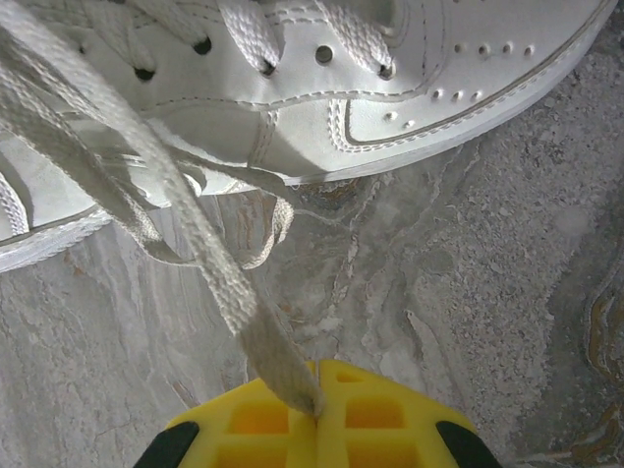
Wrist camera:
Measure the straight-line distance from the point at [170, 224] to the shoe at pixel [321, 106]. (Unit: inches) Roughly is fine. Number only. 4
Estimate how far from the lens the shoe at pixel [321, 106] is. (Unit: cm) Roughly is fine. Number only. 9
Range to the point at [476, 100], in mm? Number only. 104
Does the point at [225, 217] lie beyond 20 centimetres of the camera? no
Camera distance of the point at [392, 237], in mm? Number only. 158
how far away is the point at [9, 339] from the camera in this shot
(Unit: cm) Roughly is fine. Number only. 17
